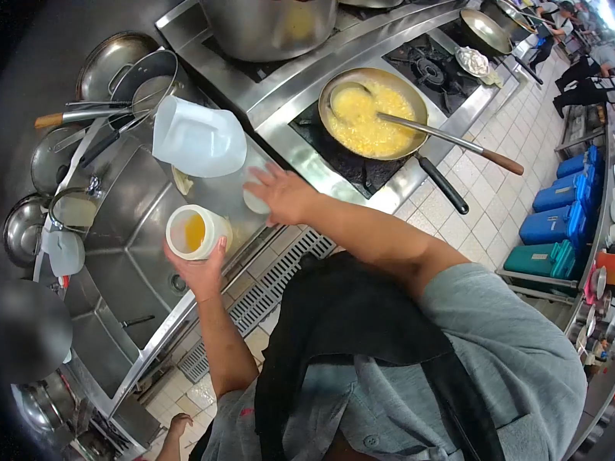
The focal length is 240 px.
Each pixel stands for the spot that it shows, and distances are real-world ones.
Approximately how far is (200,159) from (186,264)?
0.206 metres

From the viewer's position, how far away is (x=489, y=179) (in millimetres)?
1354

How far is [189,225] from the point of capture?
445mm

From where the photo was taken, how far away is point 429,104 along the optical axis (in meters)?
0.583

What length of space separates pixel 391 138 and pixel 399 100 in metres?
0.126

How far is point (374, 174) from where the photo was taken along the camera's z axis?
1.929 ft

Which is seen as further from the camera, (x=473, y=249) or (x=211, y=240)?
(x=473, y=249)

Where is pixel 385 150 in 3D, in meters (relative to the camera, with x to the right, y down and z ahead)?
(0.189, -0.199, 0.540)

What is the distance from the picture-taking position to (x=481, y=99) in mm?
617

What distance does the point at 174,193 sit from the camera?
871 mm

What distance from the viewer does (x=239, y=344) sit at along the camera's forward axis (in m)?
0.406

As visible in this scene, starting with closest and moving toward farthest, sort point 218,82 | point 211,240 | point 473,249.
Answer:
point 211,240
point 218,82
point 473,249

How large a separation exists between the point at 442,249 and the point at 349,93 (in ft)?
1.562

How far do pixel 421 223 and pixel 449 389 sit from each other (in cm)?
139.0

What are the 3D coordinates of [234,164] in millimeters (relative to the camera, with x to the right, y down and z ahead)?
(-170, -150, 511)

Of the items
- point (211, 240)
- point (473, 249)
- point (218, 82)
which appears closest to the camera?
point (211, 240)

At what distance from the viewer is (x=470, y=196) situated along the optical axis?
1.319 meters

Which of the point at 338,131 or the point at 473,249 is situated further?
the point at 473,249

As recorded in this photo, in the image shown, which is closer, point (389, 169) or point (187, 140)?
point (187, 140)

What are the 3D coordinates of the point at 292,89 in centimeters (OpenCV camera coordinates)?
(-4.9, -38.4, 56.1)

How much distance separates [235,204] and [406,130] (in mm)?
483

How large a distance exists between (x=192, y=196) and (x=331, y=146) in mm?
392

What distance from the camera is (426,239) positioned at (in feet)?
0.947
